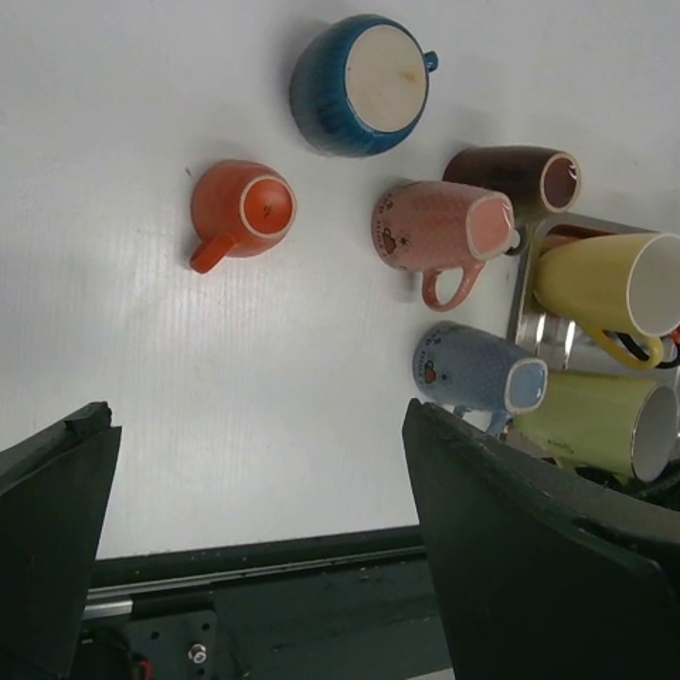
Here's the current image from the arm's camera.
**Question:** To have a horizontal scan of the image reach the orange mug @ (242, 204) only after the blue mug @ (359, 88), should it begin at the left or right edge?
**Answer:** right

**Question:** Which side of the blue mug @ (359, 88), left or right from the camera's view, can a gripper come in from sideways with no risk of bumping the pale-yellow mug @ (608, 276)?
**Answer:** left

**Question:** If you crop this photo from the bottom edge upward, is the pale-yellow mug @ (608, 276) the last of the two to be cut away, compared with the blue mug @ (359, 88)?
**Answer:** no

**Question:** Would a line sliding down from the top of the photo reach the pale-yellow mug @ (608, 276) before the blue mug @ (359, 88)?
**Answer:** no

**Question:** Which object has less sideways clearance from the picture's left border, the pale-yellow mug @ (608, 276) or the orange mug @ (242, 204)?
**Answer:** the orange mug

